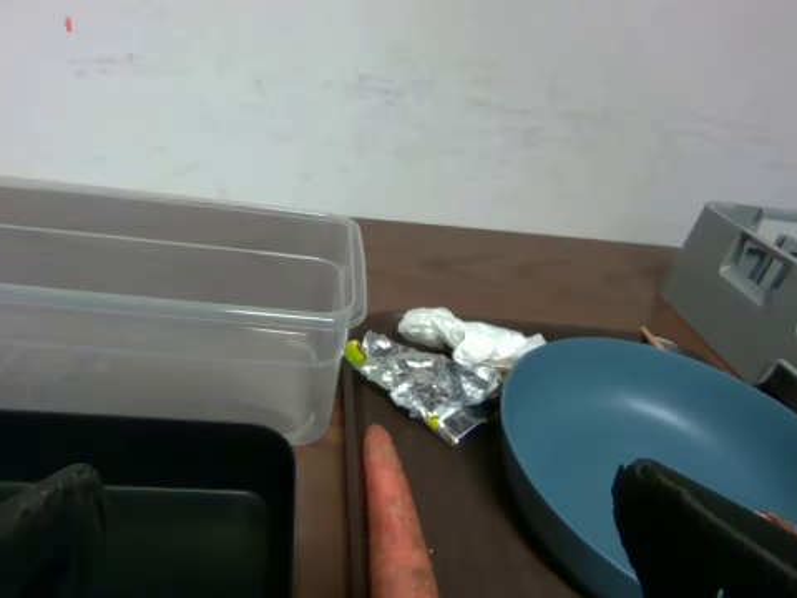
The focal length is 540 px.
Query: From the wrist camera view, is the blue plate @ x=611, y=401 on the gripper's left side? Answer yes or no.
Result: no
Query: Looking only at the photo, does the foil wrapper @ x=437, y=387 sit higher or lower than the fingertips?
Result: higher
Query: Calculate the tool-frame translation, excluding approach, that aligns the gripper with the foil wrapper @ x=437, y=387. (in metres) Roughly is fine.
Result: 0.05 right; 0.13 down
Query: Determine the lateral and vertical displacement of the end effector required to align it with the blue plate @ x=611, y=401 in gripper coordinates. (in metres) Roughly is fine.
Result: 0.17 right; 0.15 down
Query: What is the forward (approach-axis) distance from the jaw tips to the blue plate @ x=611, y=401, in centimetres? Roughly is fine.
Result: 23
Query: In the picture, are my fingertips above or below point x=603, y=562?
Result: above
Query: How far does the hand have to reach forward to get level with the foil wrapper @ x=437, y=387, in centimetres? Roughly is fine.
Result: 22
